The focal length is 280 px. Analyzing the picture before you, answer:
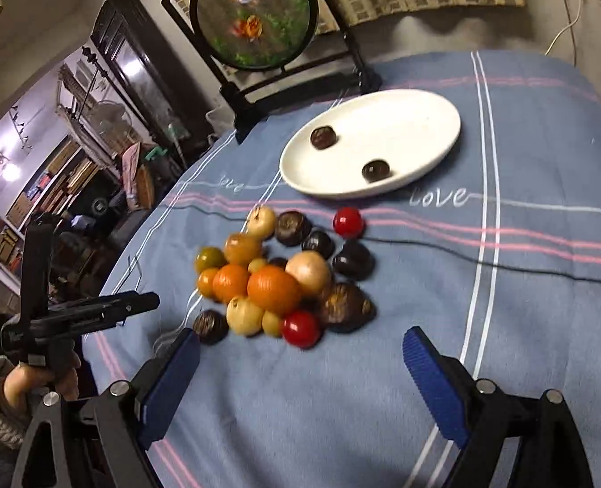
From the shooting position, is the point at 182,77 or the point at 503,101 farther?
the point at 182,77

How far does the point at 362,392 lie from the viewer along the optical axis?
17.1 cm

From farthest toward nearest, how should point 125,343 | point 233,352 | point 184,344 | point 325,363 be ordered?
point 125,343 → point 233,352 → point 325,363 → point 184,344

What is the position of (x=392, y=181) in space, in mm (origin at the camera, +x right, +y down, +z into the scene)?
(90, -61, 254)

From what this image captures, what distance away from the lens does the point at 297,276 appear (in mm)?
242

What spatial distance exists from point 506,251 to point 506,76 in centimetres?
36.1

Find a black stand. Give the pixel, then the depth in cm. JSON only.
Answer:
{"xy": [258, 22], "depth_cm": 43.0}

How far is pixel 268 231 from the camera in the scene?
334 millimetres

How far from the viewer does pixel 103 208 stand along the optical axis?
3528mm

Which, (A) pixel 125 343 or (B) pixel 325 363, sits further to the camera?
(A) pixel 125 343

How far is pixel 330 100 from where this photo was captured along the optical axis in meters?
0.556

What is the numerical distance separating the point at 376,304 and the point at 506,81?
417 mm

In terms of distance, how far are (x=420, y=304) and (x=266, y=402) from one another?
0.487 ft

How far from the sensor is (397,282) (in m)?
0.217

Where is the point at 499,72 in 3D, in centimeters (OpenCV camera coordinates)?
(34.1, -30.2, 30.9)

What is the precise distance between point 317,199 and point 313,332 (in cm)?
18.5

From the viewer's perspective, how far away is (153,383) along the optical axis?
0.072 m

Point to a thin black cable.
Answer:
(530, 271)

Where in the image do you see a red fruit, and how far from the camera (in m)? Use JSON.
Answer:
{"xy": [302, 328], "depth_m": 0.210}

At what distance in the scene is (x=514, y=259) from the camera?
16.6 centimetres

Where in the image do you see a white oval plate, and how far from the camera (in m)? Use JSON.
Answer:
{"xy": [396, 125], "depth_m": 0.362}
